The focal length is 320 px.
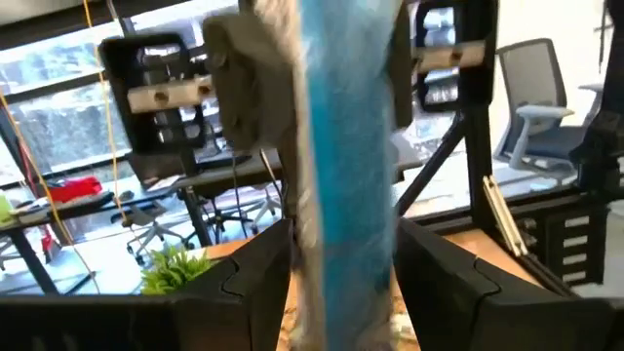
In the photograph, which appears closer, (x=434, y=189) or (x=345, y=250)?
(x=345, y=250)

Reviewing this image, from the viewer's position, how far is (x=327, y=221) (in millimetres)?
86

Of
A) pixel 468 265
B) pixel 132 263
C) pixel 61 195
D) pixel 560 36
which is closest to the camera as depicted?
pixel 468 265

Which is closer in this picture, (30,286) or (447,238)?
(447,238)

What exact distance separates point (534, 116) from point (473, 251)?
1569mm

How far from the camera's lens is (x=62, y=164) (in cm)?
345.0

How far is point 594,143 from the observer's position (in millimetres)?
609

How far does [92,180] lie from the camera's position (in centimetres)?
218.5

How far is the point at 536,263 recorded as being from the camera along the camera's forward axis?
52.6 cm

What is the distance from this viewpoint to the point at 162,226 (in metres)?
3.21

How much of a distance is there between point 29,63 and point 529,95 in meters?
4.48

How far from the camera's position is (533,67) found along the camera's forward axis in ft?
6.50

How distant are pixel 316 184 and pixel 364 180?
13mm

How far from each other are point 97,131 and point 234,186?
319.8cm

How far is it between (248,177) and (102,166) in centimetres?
324.5

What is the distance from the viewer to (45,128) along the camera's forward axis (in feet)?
10.99

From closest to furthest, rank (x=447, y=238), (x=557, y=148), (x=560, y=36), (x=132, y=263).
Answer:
(x=447, y=238) → (x=557, y=148) → (x=560, y=36) → (x=132, y=263)

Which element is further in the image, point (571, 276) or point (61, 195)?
point (61, 195)

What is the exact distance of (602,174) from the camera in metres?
0.62

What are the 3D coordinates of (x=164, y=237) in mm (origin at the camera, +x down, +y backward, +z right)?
(597, -3197, -1532)

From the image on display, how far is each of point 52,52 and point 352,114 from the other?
4.30 m

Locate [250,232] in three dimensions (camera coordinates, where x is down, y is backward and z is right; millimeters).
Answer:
(478, -2806, -575)

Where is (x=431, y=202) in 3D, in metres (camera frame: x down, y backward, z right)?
(0.058, -0.773, 0.286)
